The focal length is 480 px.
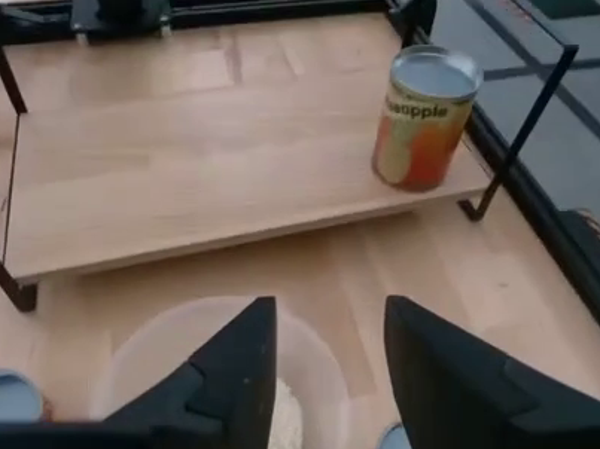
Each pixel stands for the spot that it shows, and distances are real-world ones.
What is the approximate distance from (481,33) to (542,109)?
2.400m

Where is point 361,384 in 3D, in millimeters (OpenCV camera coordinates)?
(45, 118, 353)

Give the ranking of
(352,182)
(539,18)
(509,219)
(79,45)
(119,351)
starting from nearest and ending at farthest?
(119,351), (539,18), (352,182), (509,219), (79,45)

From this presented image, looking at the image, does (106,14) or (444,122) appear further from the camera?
(106,14)

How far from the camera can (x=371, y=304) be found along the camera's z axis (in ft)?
1.307

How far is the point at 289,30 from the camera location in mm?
671

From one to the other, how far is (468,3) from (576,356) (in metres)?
2.734

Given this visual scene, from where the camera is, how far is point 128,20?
62.7 cm

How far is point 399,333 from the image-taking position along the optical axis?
99mm

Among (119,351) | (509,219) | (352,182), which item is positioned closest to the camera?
(119,351)

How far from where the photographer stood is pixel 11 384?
0.311m

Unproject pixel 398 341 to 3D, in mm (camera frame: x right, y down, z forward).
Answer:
(20, 24, 101)

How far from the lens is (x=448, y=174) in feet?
1.431

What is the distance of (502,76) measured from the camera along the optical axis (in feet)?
7.297

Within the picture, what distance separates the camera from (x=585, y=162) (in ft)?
6.115

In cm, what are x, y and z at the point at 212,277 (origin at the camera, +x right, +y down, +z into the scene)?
(-7.4, 4.5, 40.9)

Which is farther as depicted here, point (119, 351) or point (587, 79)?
point (587, 79)

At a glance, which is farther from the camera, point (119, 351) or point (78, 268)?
point (78, 268)

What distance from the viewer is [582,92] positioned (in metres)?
2.174

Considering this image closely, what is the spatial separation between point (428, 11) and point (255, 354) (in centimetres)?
68.9

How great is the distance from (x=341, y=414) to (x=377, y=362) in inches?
3.32

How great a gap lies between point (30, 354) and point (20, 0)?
1.839ft

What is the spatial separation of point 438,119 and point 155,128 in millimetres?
257
